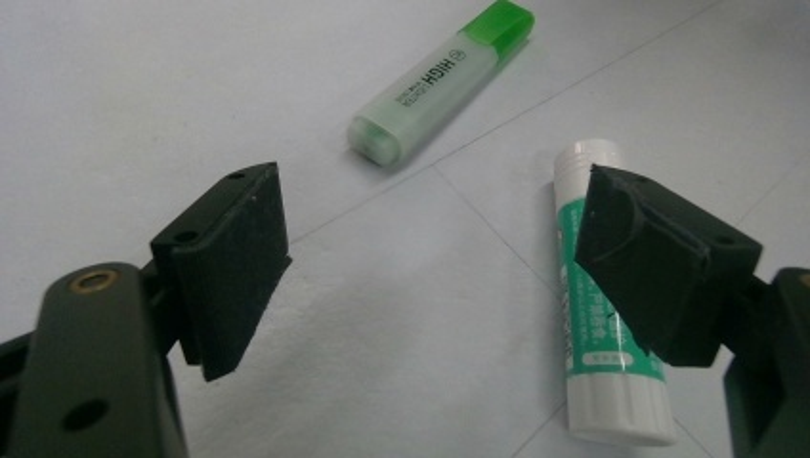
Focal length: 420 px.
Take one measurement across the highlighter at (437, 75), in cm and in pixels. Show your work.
Physical size ≈ 2.5 cm
Endpoints: (424, 59), (462, 104)
Apparent size = √((462 - 424)² + (104 - 59)²) = 59 px
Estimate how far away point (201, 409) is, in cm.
11.3
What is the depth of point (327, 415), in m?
0.116
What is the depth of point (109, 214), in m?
0.139
